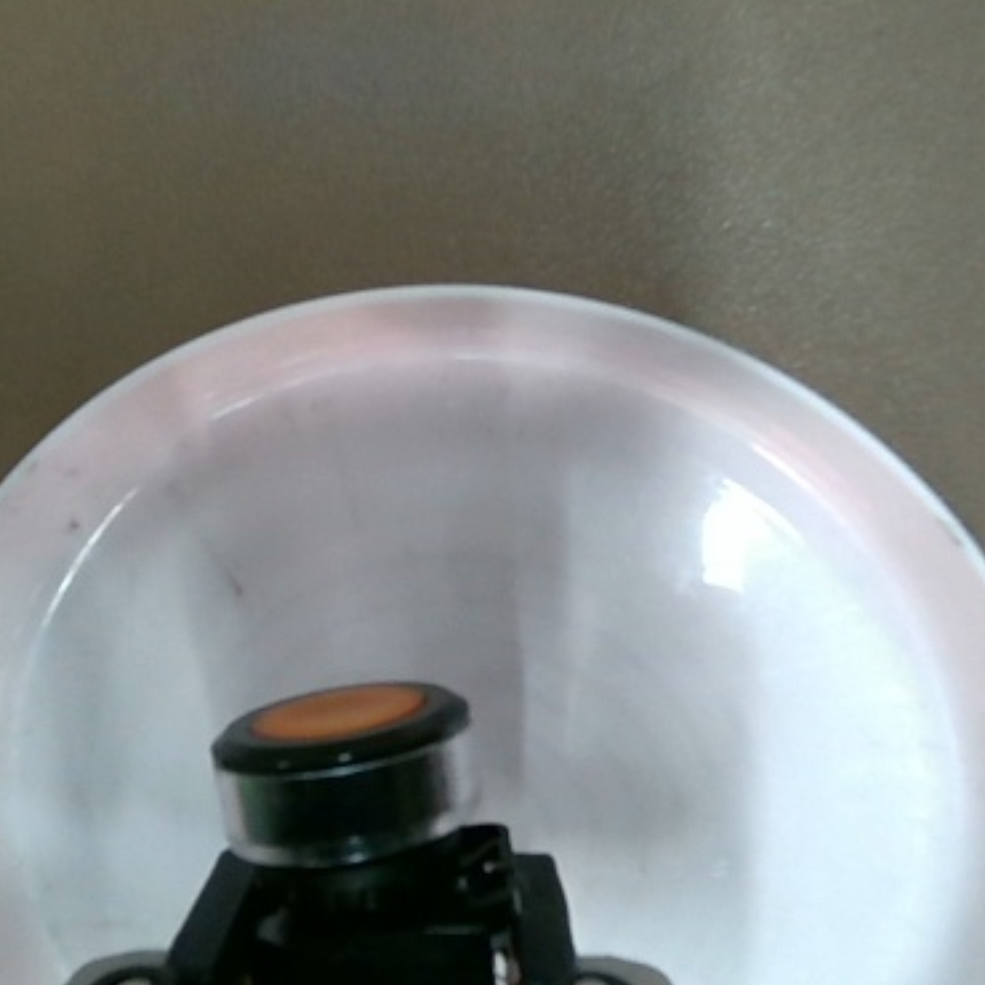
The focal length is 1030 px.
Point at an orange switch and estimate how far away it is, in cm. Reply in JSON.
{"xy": [347, 786], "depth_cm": 12.7}
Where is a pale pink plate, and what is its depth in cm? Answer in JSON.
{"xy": [749, 618], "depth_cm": 15.6}
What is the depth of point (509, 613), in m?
0.161
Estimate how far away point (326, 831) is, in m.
0.127
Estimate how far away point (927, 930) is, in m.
0.161
